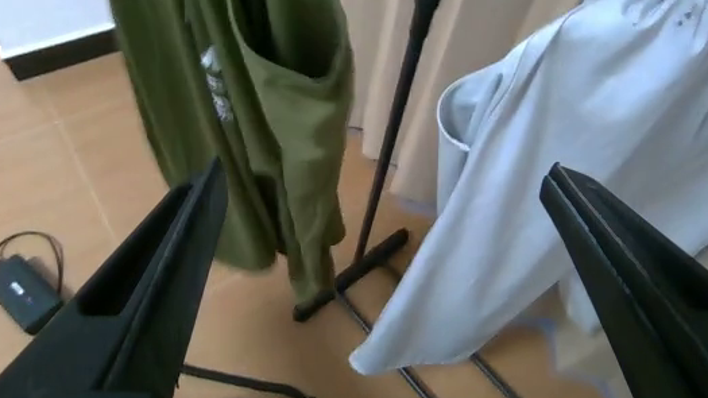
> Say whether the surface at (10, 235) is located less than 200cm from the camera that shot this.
Yes.
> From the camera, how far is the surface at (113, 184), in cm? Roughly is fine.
130
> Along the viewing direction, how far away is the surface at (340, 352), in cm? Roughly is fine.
104
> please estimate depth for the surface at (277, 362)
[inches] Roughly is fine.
40
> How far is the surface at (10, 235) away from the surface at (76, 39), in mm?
761
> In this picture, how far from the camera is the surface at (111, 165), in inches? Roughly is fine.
52
